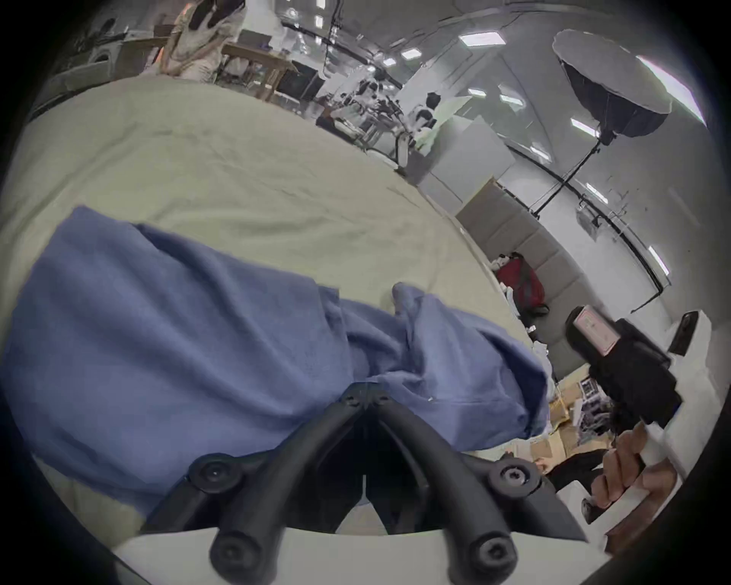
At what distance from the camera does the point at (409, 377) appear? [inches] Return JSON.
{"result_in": 4.8}
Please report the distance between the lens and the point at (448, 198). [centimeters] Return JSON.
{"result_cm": 314.0}
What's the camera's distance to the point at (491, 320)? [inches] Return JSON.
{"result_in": 17.1}
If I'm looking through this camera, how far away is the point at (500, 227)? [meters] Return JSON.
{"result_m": 0.996}
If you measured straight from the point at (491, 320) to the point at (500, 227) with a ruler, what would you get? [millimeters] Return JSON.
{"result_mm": 826}
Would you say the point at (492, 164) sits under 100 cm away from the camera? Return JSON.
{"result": false}
